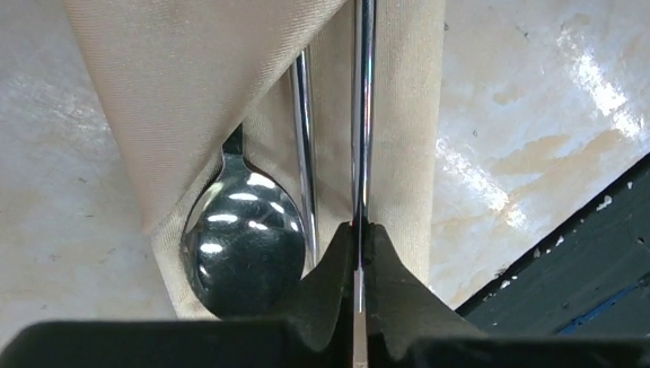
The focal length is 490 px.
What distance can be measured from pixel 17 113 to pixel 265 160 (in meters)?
0.06

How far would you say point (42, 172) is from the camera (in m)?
0.14

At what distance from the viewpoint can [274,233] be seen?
0.15m

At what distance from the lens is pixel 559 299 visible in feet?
0.73

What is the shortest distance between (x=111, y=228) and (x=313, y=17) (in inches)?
3.54

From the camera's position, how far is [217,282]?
0.15 meters

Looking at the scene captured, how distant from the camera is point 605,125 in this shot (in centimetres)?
16.8

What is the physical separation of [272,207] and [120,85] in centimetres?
5.3

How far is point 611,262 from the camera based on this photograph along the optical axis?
0.21m

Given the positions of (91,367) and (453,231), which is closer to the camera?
(91,367)

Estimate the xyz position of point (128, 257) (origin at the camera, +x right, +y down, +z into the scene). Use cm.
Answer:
(-6.2, 2.3, 16.0)

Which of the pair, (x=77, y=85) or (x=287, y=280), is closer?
(x=77, y=85)

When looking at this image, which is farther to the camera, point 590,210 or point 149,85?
point 590,210

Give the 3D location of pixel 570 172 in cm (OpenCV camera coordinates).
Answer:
(9.3, -0.4, 17.8)

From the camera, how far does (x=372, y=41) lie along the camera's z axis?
126mm

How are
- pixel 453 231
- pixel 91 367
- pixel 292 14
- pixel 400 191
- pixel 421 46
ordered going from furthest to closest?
pixel 453 231 → pixel 400 191 → pixel 421 46 → pixel 292 14 → pixel 91 367

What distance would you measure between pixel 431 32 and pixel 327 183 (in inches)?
2.17

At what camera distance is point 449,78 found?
144 millimetres

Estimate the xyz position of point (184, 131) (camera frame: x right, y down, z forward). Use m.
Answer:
(-0.035, -0.013, 0.126)

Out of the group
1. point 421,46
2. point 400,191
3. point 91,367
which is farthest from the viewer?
point 400,191

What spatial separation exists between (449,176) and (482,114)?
0.082 feet

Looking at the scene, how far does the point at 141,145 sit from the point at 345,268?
0.06 metres

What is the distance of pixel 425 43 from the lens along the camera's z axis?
0.13 meters
